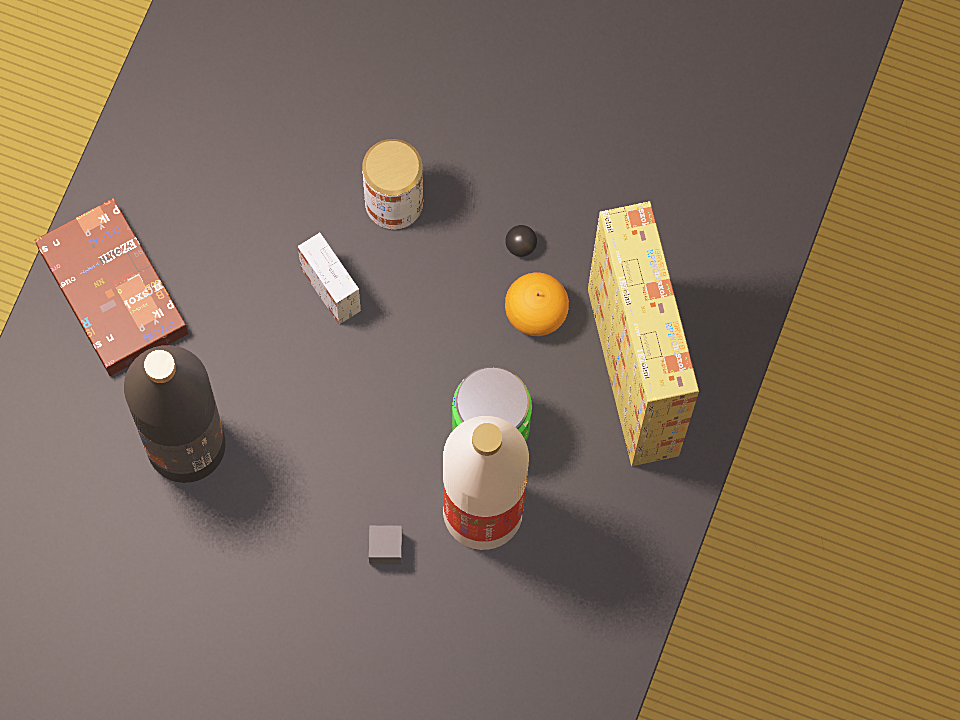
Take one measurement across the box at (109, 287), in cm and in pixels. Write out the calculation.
Actual span ≈ 9.8 cm
Edge pixels: (72, 308), (150, 265)
Span in the image = √((150 − 72)² + (308 − 265)²) = 89 px
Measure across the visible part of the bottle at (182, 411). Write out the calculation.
Actual span ≈ 8.6 cm
Edge pixels: (136, 427), (214, 401)
Span in the image = √((214 − 136)² + (427 − 401)²) = 82 px
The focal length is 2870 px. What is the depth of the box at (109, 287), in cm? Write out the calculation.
Distance from the camera = focal length × actual span / span in the image = 2870 × 9.8 / 89 = 316.0 cm
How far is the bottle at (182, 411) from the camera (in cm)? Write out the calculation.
Distance from the camera = focal length × actual span / span in the image = 2870 × 8.6 / 82 = 301.0 cm
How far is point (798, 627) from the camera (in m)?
4.002
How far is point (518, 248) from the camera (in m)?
3.221
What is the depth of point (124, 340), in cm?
317.7
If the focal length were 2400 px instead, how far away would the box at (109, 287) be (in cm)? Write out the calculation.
Distance from the camera = focal length × actual span / span in the image = 2400 × 9.8 / 89 = 264.3 cm
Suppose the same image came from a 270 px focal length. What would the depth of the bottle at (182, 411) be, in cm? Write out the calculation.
Distance from the camera = focal length × actual span / span in the image = 270 × 8.6 / 82 = 28.3 cm
